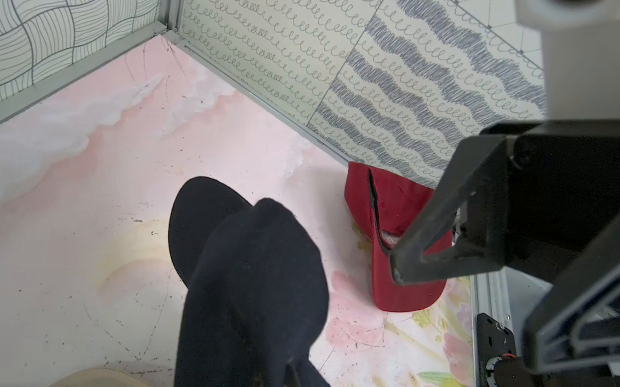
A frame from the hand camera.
> Is the camera more than 0.1 meters away from the surface at (2, 370)?
yep
> Tell which is farther away: the surface at (155, 305) or the surface at (383, 310).
the surface at (383, 310)
> Depth-wise, the surface at (398, 121) or the surface at (179, 161): which comes first?
the surface at (179, 161)
> From the camera, how far is the surface at (463, 3)? Round it.
0.47 meters
> depth of the surface at (489, 37)
Round it.
0.49 meters
> dist the surface at (463, 3) to the surface at (179, 161)? Round it.
0.46 meters
